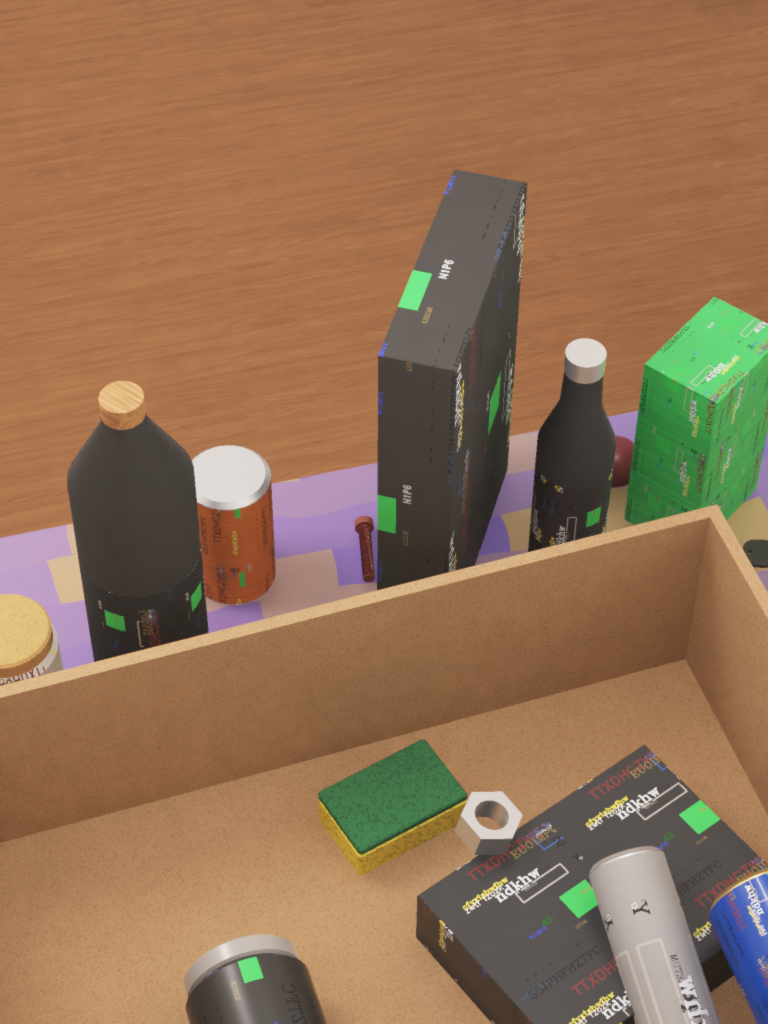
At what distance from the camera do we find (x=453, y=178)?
5.306ft

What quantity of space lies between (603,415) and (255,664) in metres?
0.329

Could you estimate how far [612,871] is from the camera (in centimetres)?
147.1

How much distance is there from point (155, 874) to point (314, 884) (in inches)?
4.50

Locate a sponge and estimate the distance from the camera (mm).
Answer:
(391, 806), 1583 mm

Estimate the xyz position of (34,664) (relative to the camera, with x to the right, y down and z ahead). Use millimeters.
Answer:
(-252, 110, 1593)

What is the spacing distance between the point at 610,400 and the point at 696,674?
4.106ft

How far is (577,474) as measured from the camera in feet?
5.469

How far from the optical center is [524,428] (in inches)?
113.53

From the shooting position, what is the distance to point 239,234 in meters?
3.130

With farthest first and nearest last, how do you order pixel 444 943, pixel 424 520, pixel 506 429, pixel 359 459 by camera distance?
pixel 359 459
pixel 506 429
pixel 424 520
pixel 444 943

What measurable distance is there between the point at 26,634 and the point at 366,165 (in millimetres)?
1752

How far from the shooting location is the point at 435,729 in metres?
1.669

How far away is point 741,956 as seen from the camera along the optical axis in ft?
4.670

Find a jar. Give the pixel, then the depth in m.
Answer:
(252, 984), 1.431 m

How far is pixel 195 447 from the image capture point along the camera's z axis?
2859mm

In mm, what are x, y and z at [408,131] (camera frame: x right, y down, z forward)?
(36, -564, 3283)

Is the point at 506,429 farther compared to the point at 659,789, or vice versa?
the point at 506,429

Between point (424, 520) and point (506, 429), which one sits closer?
point (424, 520)
